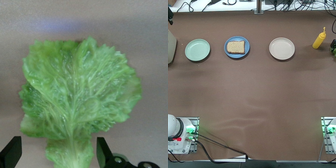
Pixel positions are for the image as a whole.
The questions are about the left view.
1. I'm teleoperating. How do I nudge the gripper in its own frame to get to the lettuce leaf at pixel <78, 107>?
About 1.8 cm right, 4.6 cm up and 2.6 cm back.
